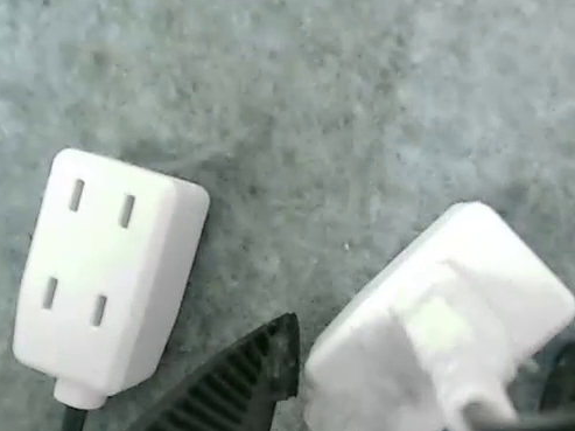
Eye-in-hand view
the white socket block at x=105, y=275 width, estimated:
3 centimeters.
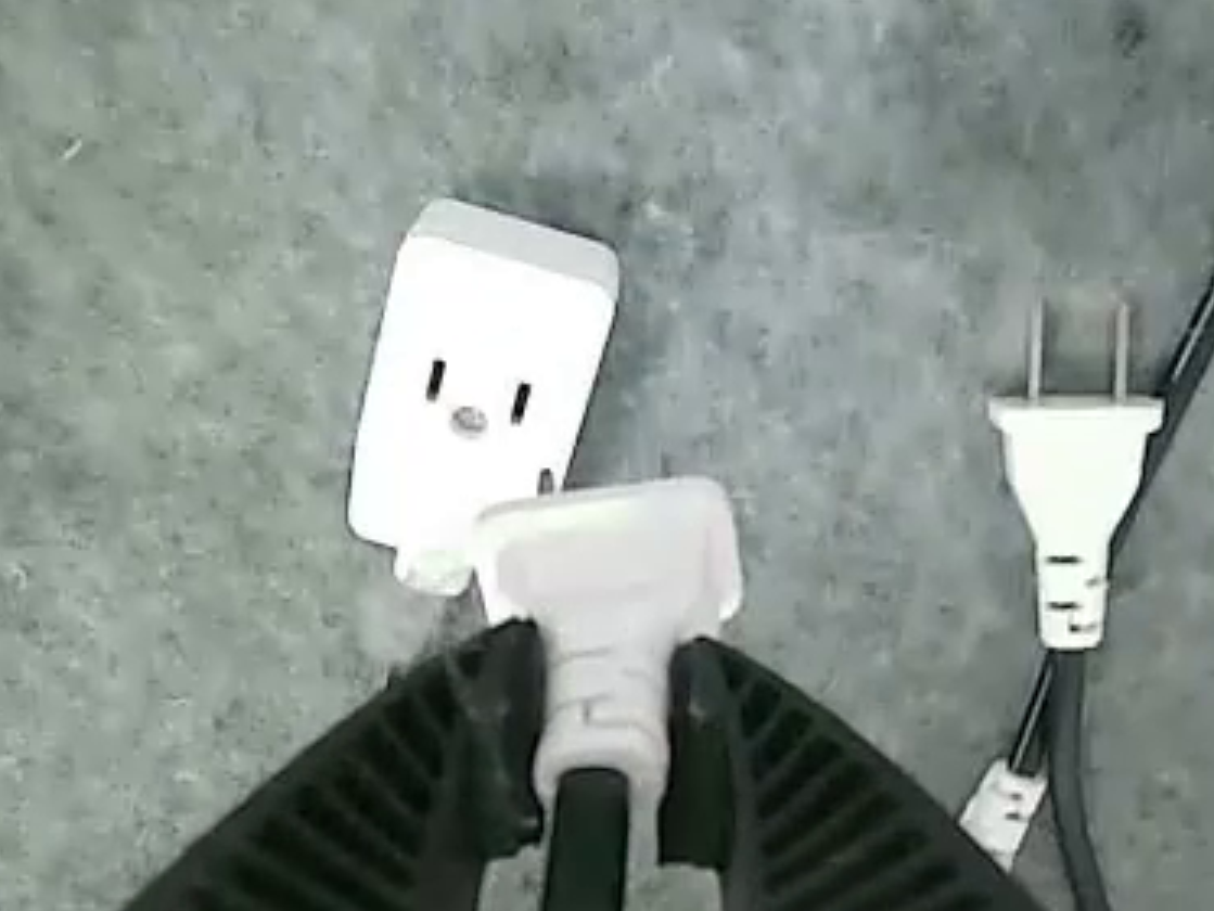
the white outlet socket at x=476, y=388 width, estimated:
3 centimeters.
